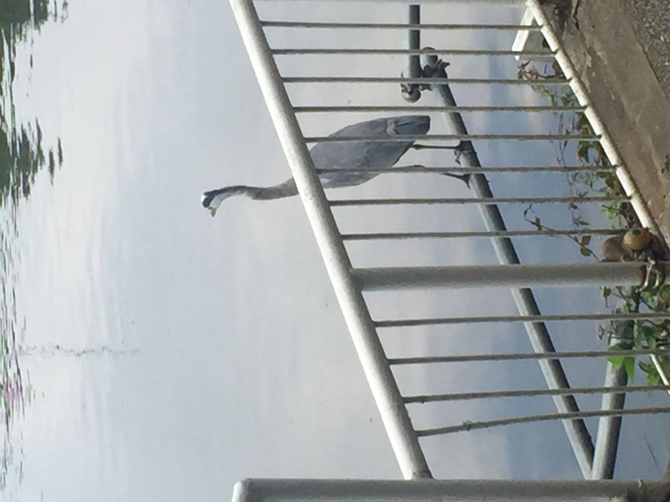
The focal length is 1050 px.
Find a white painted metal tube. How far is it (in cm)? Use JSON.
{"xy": [502, 275], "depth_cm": 266.1}
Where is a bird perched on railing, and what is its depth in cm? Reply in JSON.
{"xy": [344, 159], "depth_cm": 355.7}
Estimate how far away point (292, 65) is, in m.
4.403
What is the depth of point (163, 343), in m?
4.038
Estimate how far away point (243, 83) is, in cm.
430.1
